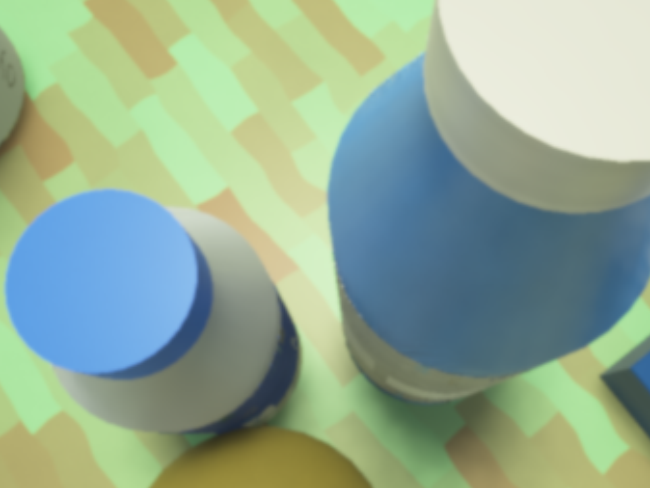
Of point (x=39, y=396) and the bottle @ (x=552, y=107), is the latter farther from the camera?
No
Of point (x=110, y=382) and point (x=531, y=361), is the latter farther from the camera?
No
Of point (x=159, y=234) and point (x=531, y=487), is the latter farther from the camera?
Yes
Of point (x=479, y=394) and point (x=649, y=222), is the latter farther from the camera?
No
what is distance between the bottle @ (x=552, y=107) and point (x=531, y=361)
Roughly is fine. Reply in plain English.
Just about 2 inches.
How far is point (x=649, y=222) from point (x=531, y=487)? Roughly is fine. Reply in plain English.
Close to 6 inches.
